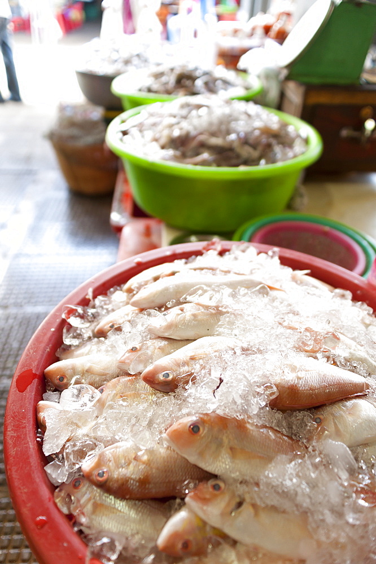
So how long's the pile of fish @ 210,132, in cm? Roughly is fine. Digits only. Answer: 41
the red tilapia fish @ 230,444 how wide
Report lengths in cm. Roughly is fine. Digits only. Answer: 7
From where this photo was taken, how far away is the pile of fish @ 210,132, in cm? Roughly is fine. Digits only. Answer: 109
